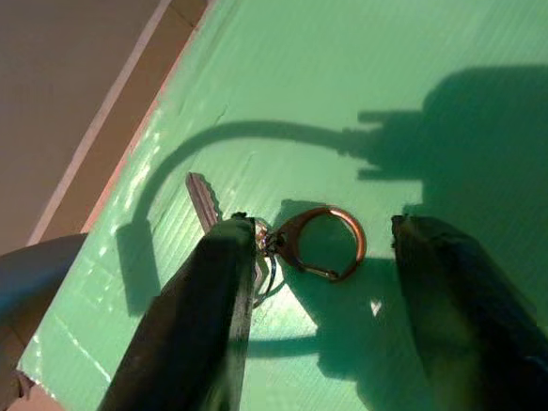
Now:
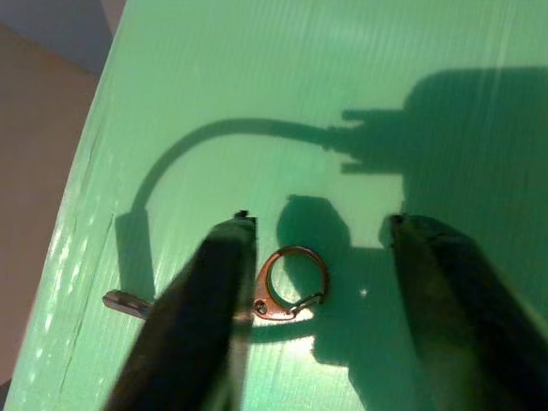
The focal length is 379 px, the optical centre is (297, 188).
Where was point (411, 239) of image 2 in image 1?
on the gripper
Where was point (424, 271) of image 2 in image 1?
on the gripper
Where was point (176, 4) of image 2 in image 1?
out of view
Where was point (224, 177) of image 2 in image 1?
[375, 98]
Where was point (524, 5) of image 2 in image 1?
out of view
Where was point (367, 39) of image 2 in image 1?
out of view
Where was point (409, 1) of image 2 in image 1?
out of view
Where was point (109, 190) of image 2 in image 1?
[234, 77]
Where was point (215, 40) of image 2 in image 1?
out of view
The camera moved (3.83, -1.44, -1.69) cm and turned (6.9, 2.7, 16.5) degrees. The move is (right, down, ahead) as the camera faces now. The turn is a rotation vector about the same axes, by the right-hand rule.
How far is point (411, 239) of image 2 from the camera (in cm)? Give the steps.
Same point in image 1: it moves with the camera, so can't triangulate
Depth by eye ≈ 9.1 cm
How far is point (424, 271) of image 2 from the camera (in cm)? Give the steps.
Same point in image 1: it moves with the camera, so can't triangulate
Depth by eye ≈ 8.2 cm
